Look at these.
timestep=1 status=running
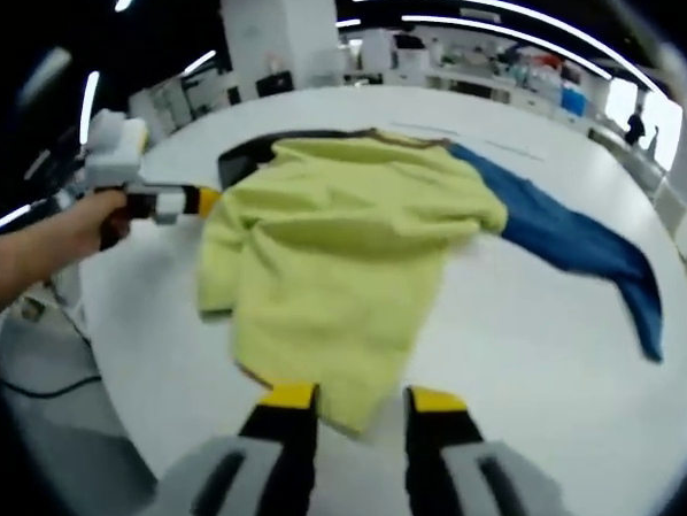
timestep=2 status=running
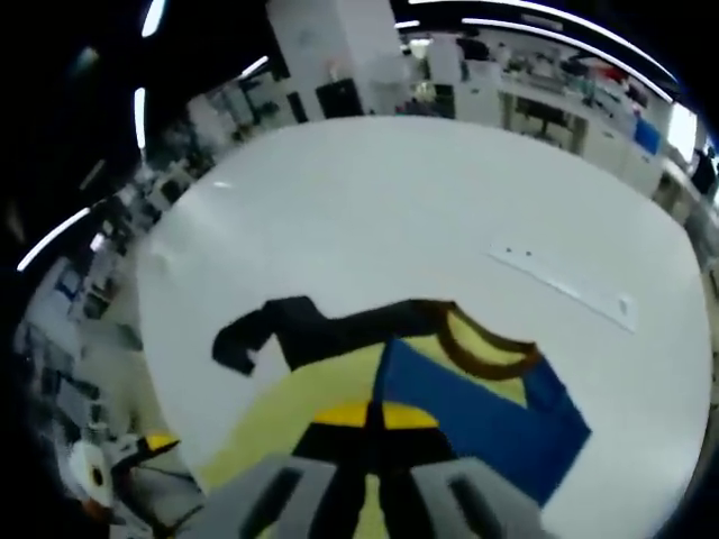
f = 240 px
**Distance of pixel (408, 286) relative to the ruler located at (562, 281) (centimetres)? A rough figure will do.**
Approx. 24 cm.

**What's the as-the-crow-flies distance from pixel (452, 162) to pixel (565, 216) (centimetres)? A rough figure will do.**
Approx. 29 cm.

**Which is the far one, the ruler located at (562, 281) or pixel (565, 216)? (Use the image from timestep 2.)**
Pixel (565, 216).

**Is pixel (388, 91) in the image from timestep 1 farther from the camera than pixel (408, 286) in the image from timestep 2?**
Yes.

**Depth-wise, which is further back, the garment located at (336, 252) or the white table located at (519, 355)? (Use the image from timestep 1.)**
The garment.

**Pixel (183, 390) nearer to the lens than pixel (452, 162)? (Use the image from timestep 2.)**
Yes.

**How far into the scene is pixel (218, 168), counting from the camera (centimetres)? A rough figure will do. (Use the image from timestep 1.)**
Approx. 33 cm.

